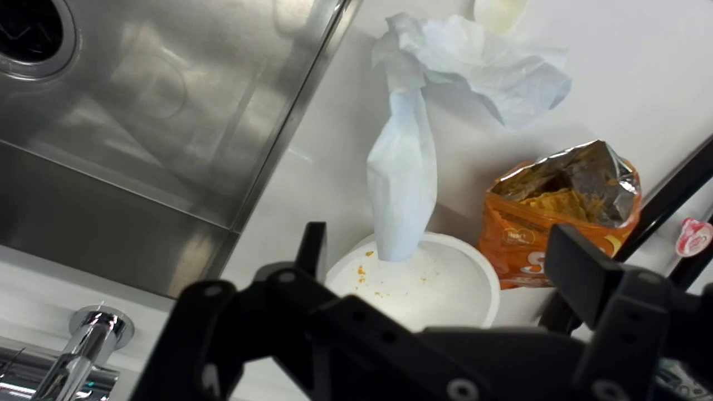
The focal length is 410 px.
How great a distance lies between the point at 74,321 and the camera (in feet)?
1.256

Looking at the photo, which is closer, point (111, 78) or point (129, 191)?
point (111, 78)

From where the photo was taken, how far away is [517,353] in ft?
0.283

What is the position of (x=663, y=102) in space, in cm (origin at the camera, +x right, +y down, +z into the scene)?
(23.9, -7.9, 32.2)

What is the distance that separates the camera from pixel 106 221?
0.474m

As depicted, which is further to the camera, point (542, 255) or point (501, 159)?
point (501, 159)

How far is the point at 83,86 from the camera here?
45.2cm

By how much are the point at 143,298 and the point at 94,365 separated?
6.7 cm

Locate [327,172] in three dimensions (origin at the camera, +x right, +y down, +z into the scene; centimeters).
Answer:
(-2.5, -2.4, 33.3)

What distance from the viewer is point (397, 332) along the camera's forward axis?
8.3 centimetres

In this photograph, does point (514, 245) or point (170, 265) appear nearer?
point (514, 245)

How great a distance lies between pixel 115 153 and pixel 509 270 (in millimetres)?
456

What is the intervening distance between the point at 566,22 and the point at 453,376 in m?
0.297

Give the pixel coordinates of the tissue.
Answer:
[404,184]

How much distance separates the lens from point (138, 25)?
16.83 inches

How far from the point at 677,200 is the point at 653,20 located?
154mm

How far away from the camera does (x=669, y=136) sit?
13.27 inches

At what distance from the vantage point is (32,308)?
380mm
